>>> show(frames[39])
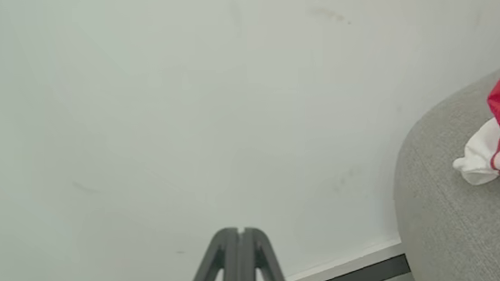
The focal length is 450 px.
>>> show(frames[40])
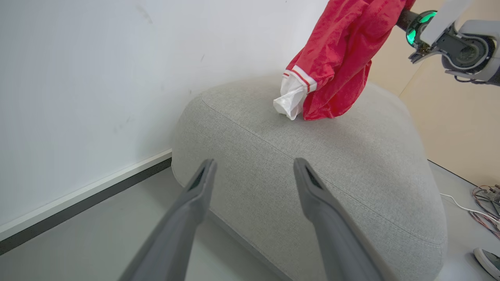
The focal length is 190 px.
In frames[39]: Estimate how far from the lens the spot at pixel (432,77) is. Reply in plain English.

The photo places the spot at pixel (432,77) at a depth of 0.593m.

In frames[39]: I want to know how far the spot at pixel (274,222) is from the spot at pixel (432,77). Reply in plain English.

Measured point to point, the spot at pixel (274,222) and the spot at pixel (432,77) are 0.302m apart.

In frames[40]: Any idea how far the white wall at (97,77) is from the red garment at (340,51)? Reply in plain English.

A straight line from the white wall at (97,77) to the red garment at (340,51) would be 0.428m long.

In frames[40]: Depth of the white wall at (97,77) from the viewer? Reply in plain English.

The distance from the camera to the white wall at (97,77) comes out to 0.342m.

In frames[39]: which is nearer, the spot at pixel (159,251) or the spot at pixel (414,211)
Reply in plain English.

For the spot at pixel (159,251) versus the spot at pixel (414,211), closer to the camera is the spot at pixel (414,211).

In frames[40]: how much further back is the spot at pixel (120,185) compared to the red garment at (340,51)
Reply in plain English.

Seen from the camera, the spot at pixel (120,185) lies further off than the red garment at (340,51) by about 0.223m.

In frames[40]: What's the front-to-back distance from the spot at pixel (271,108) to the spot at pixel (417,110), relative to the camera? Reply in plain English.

Depth-wise, the spot at pixel (417,110) exceeds the spot at pixel (271,108) by 0.908m.

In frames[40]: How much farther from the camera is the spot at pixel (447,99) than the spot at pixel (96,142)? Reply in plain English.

Compared with the spot at pixel (96,142), the spot at pixel (447,99) is farther from the lens by 0.769m.

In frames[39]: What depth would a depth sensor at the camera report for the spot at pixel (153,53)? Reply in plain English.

Measured from the camera, the spot at pixel (153,53) is 0.588m away.

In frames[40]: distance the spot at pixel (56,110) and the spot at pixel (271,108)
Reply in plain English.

The distance separating the spot at pixel (56,110) and the spot at pixel (271,108) is roughly 0.385m.

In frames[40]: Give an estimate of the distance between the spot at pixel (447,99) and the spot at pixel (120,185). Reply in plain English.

The spot at pixel (447,99) and the spot at pixel (120,185) sit about 1.818m from each other.

